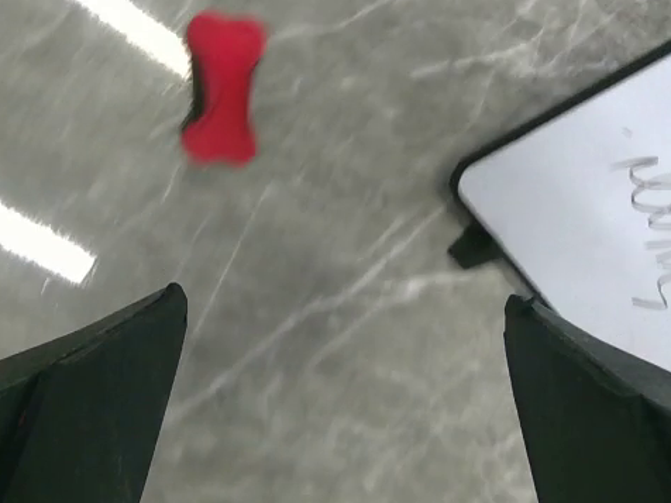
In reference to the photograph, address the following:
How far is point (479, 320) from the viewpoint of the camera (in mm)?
372

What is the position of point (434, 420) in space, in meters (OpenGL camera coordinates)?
(0.069, -0.116, -0.379)

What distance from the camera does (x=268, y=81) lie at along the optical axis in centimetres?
30.0

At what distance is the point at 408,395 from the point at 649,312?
0.16m

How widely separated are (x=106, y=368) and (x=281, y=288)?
0.725 ft

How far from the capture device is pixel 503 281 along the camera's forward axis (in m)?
0.37

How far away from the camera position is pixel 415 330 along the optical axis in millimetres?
359

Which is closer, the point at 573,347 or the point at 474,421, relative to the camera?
the point at 573,347

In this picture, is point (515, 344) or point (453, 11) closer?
point (515, 344)

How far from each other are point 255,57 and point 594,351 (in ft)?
0.75

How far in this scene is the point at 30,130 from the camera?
27.3 cm

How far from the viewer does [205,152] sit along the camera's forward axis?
0.28 meters

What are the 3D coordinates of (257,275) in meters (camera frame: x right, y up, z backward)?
(-0.045, -0.014, -0.321)

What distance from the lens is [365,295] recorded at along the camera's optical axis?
34.4 cm

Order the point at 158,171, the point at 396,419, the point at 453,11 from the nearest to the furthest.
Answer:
1. the point at 158,171
2. the point at 453,11
3. the point at 396,419

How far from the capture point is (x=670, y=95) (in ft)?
0.83

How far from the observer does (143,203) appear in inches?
11.63

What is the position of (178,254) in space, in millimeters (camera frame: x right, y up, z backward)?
(-85, -1, -306)

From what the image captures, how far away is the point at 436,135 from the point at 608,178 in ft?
0.34

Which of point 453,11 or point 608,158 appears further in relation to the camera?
point 453,11

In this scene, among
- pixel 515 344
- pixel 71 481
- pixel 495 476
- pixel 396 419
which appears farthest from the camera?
pixel 495 476

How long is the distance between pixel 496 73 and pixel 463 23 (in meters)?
0.04

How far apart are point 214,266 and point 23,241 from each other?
0.10 meters
